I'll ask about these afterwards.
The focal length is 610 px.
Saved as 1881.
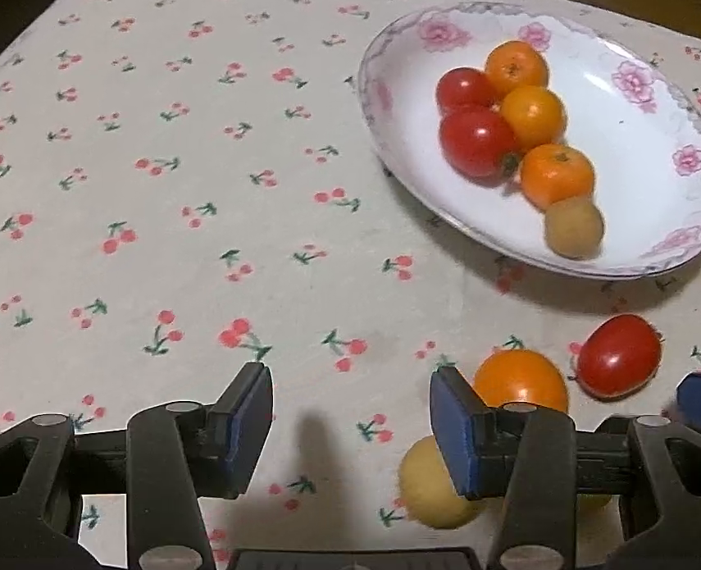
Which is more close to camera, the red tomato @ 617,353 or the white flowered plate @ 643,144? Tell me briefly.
The red tomato is nearer the lens.

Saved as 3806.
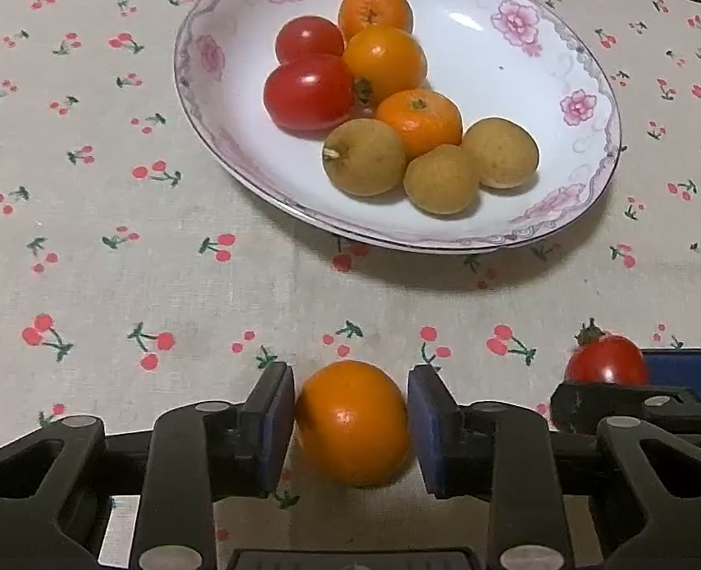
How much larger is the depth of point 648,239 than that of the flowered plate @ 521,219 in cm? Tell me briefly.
Looks like 3.3 cm.

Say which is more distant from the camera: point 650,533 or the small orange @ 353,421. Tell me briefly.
Probably the small orange @ 353,421.

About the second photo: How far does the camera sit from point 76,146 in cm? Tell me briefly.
About 23.0 cm.

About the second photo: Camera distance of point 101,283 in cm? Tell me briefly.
Close to 20.2 cm.

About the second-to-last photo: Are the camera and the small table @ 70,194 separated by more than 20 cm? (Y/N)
Y

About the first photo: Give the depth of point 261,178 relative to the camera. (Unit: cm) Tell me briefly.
Depth: 26.8 cm.

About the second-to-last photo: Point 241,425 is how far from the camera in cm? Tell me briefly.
It's roughly 11.3 cm from the lens.

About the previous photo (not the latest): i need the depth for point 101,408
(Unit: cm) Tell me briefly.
Its depth is about 20.2 cm.

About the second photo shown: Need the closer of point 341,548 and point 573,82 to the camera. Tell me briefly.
That would be point 341,548.

